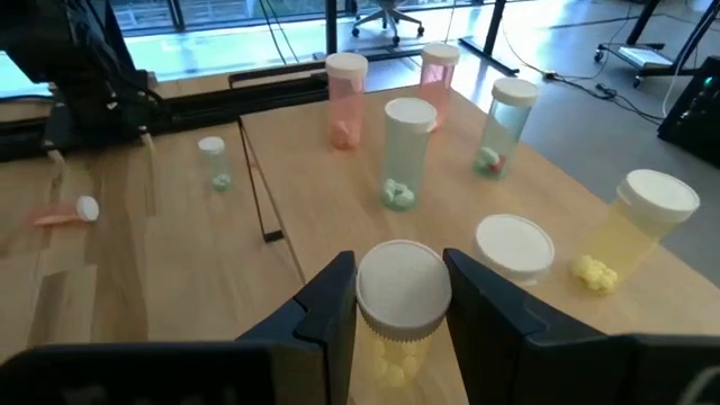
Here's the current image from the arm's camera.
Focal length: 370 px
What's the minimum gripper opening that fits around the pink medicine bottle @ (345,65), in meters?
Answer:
0.023 meters.
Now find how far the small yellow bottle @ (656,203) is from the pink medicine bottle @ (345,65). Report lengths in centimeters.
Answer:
17.5 centimeters.
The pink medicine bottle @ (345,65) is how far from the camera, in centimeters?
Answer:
22.7 centimeters.
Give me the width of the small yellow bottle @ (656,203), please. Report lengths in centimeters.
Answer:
2.5 centimeters.
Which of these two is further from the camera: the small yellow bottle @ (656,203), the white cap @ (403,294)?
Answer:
The small yellow bottle.
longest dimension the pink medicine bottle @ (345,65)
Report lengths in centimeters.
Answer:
6.4 centimeters.
